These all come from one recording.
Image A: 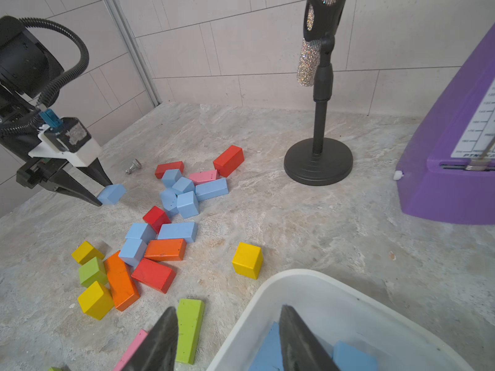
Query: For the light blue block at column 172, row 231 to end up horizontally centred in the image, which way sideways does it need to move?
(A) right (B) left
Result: A
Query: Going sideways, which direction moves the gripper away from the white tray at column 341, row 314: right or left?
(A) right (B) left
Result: B
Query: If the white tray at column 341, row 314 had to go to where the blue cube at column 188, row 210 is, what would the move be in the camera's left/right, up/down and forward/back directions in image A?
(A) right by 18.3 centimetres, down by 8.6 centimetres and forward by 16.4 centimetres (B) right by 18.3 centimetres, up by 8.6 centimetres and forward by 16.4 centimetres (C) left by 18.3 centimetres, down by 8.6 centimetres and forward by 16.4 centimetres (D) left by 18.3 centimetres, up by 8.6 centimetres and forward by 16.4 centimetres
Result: D
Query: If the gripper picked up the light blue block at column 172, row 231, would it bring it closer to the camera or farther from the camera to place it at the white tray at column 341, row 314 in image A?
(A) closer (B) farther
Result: A
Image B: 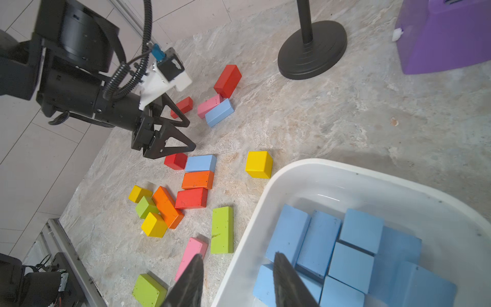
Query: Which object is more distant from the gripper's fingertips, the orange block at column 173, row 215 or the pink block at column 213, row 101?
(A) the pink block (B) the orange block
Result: A
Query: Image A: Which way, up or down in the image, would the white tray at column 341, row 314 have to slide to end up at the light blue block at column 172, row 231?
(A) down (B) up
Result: B
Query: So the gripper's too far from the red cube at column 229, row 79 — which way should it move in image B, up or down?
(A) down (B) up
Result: B
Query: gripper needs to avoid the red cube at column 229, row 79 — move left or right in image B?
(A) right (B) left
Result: A
